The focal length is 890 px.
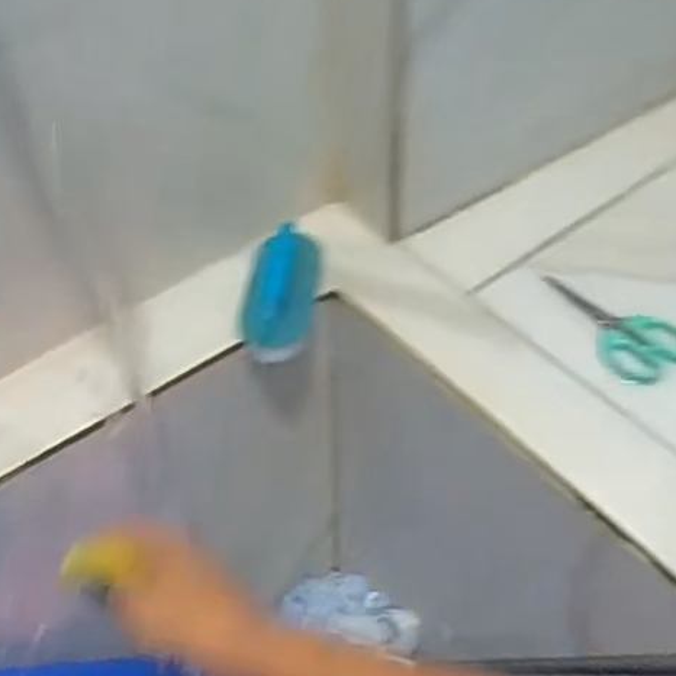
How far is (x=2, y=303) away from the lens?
0.613 meters

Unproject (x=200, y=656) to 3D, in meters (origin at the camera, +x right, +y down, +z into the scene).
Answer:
(-0.069, 0.160, 0.432)

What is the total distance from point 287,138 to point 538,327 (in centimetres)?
23.9

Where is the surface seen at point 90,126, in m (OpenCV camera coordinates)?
(-0.172, -0.145, 0.618)

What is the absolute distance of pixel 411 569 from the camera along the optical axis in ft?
2.862

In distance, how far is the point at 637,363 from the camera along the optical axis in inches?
25.56

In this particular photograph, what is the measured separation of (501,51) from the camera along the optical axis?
692 mm

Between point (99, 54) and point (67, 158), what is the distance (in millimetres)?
72

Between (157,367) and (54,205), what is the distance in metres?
0.152

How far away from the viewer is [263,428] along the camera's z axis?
2.388 ft

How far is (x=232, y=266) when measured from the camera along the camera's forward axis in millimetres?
709

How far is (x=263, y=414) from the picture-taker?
72.0 centimetres

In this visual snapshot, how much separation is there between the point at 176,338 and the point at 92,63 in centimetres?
21.3

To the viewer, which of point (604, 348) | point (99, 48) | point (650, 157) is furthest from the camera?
point (650, 157)

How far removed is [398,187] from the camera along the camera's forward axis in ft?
2.323

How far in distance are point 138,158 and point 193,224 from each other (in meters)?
0.066

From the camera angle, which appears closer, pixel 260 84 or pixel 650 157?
pixel 260 84

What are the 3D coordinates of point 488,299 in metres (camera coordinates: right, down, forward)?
(0.115, -0.029, 0.695)

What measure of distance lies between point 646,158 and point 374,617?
50.2cm

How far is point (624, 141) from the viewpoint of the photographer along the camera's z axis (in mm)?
842

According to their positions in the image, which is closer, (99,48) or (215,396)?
(99,48)

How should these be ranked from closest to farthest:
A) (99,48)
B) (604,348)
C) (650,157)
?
(99,48) → (604,348) → (650,157)

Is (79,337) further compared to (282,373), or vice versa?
(282,373)
